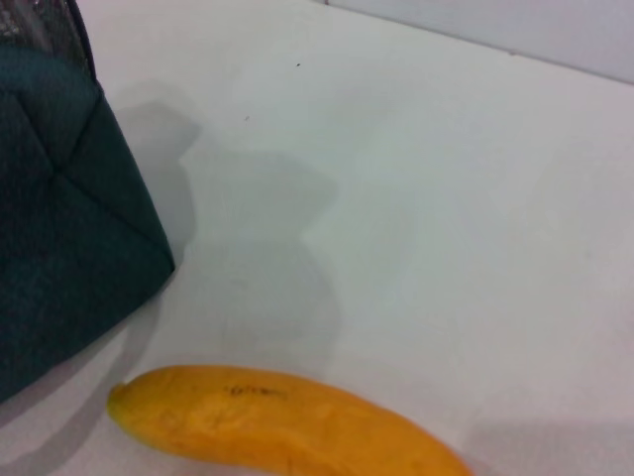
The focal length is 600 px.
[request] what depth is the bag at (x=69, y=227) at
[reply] 24.8 centimetres
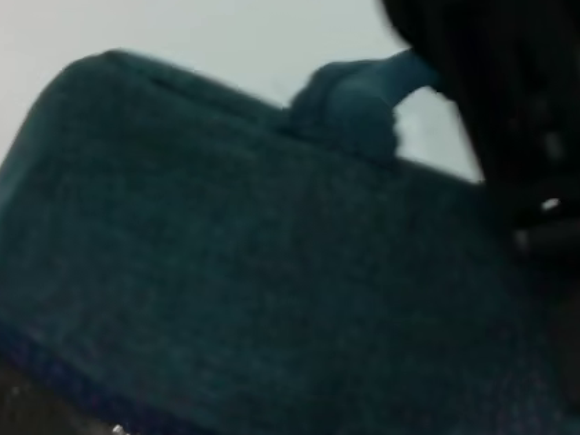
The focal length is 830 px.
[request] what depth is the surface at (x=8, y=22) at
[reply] 39.4 centimetres
